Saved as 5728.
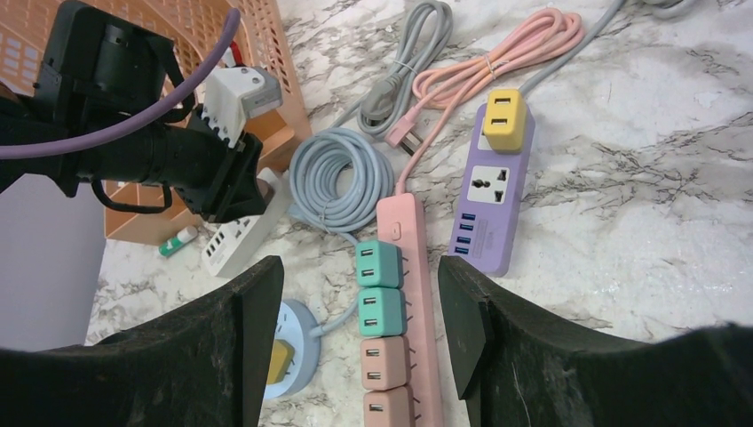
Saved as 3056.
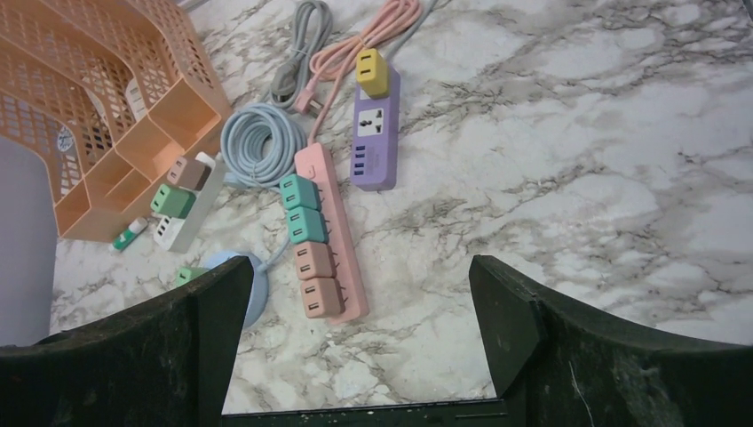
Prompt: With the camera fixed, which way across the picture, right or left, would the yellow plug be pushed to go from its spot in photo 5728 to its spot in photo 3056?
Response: left

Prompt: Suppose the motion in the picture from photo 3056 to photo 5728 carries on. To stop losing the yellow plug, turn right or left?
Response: right

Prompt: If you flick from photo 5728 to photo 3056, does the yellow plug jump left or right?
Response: left

